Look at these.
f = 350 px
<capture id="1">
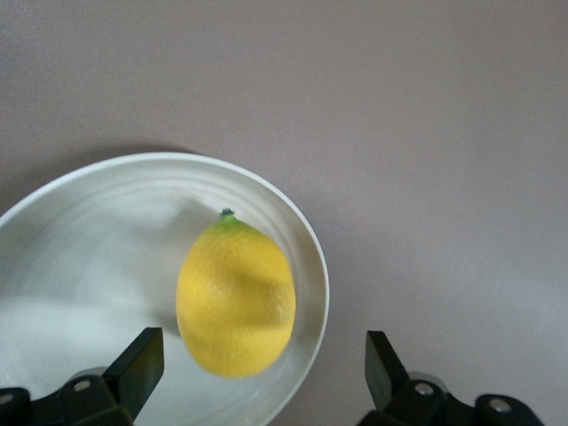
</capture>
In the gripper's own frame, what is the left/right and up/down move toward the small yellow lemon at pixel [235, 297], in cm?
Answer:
left: 1.3, up: 2.6
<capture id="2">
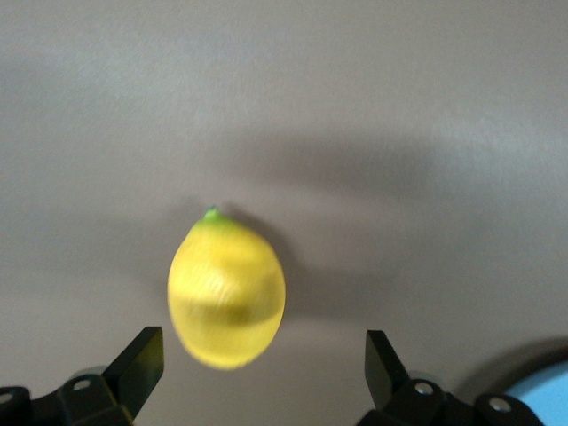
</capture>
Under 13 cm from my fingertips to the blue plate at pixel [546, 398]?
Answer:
no
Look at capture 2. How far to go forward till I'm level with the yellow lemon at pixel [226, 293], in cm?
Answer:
1.1
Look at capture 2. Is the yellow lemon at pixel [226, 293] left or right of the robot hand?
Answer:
left
